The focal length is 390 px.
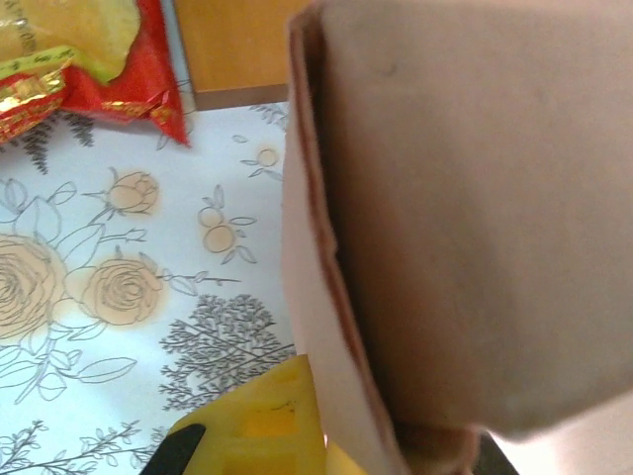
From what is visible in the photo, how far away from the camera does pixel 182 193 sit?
163mm

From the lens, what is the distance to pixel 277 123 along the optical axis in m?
0.177

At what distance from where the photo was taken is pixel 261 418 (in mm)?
73

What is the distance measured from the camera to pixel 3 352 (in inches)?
5.50

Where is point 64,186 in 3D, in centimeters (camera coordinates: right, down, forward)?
(-10.1, -2.0, 15.0)

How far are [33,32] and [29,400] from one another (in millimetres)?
130

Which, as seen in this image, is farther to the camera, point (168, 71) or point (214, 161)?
point (214, 161)

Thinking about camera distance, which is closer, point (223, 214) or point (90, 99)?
point (90, 99)

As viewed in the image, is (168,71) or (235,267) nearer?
(168,71)

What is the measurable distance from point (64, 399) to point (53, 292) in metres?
0.040

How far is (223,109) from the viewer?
0.171 m

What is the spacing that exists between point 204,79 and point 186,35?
0.063 ft

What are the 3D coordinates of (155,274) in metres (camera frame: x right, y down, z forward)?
(-0.067, 0.015, 0.157)

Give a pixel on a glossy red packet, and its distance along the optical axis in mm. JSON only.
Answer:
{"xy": [109, 69], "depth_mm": 133}

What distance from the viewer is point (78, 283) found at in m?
0.149

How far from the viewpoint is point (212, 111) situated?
169 mm

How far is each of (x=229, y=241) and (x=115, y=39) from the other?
85 millimetres

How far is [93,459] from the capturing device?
5.69 inches
